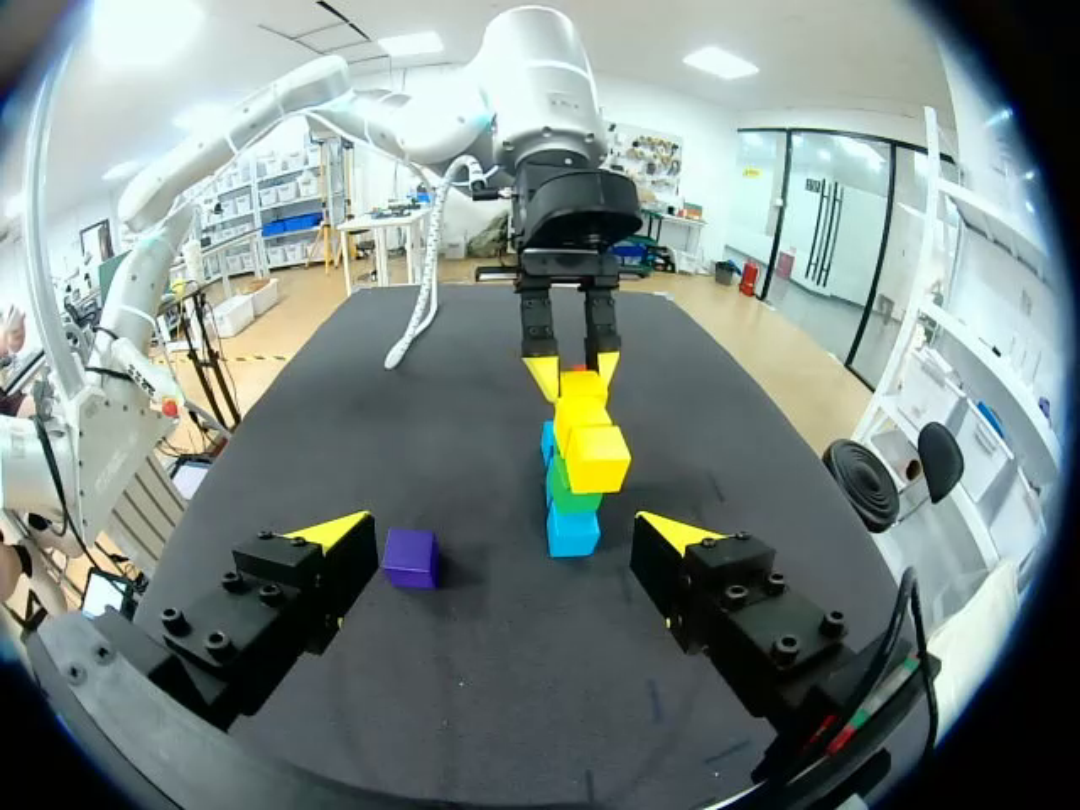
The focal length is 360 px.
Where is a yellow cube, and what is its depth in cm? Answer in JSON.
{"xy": [598, 454], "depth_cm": 19.4}
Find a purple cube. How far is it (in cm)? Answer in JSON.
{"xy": [410, 561], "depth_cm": 19.1}
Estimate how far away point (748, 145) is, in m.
3.170
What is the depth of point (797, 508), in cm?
25.4
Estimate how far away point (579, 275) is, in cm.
25.4
